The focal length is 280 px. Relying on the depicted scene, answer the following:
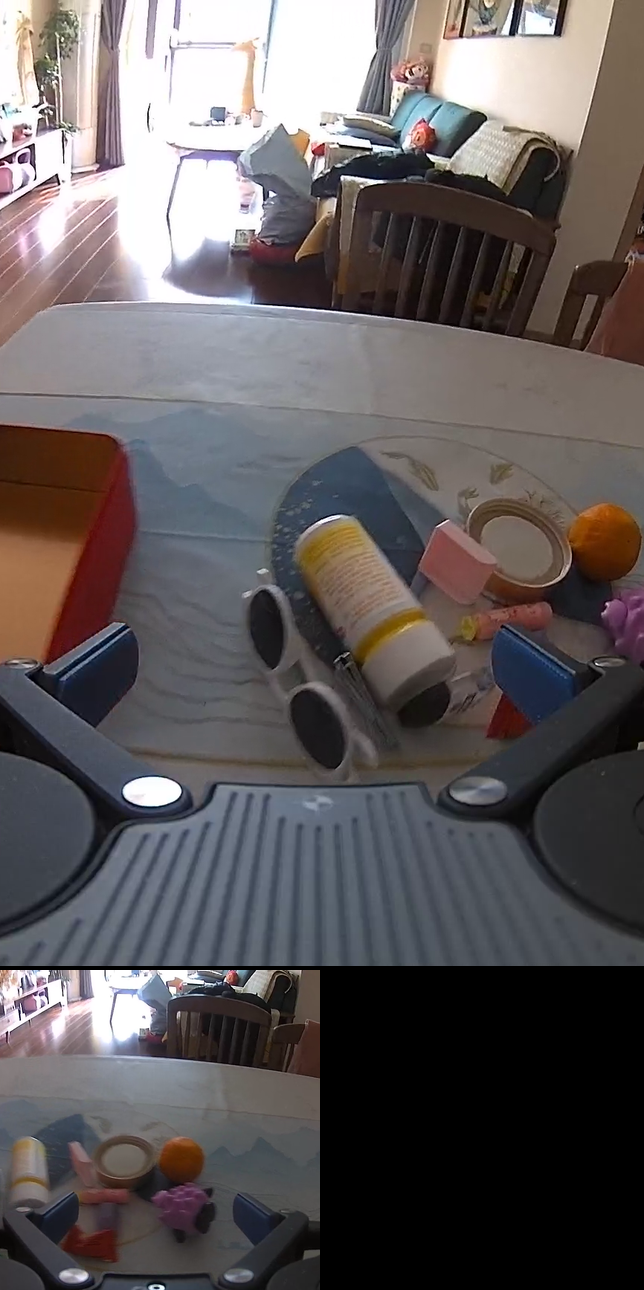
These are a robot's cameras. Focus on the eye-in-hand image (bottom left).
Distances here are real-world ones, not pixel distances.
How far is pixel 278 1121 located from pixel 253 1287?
0.427 metres

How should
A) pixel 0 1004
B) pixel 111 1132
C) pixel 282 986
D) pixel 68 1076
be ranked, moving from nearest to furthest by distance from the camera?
1. pixel 111 1132
2. pixel 68 1076
3. pixel 282 986
4. pixel 0 1004

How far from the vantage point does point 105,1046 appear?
8.857 ft

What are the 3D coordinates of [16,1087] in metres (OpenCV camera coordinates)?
(-0.290, -0.086, 0.514)

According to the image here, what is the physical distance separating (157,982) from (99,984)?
2.742 metres

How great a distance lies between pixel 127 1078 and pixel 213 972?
3.885m

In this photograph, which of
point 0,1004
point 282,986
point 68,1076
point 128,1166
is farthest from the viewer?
point 0,1004

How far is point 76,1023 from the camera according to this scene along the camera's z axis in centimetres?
335.6

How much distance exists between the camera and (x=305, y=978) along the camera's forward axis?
1592 millimetres

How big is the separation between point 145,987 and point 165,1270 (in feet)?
8.014

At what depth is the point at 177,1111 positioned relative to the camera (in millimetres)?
452

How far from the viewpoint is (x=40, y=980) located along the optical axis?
3465 mm

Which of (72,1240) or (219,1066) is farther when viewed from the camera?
(219,1066)

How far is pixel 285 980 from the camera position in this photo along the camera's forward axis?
164.7cm

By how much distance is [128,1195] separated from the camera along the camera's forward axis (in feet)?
1.000

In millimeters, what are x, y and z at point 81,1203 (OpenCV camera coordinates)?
(-89, 84, 305)

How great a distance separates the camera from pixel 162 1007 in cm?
232.3

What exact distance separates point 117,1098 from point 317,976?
1930 mm

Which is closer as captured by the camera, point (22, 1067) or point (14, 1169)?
point (14, 1169)

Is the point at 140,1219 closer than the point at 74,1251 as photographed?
No

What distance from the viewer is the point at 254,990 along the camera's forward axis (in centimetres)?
197.3

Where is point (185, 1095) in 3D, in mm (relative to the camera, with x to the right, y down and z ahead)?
(45, -60, 493)

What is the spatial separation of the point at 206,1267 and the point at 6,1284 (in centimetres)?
23.7
